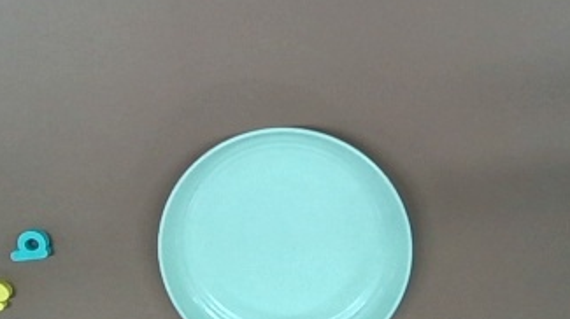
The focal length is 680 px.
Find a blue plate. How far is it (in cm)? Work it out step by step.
Pixel: (283, 242)
Edge pixels: (158, 248), (411, 248)
Size in the image = 411 - 158 = 253 px
Actual size ≈ 19.7 cm
Depth = focal length × actual size / size in the image = 680 × 19.7 / 253 = 52.9 cm
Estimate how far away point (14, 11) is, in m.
0.533
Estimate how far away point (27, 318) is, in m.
0.573
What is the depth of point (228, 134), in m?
0.539
